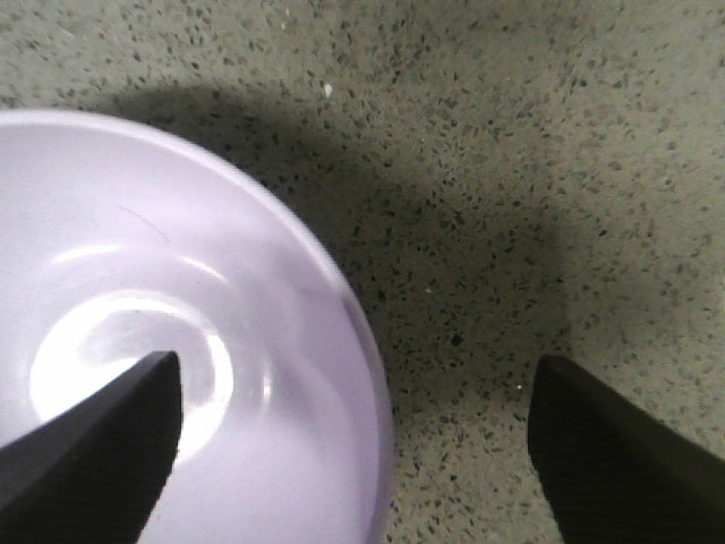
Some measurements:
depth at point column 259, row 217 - 11.7 cm
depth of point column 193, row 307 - 15.3 cm
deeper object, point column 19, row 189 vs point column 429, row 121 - Point column 429, row 121
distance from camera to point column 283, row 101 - 16.5 cm
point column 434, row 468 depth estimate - 17.6 cm
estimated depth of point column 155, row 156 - 11.3 cm
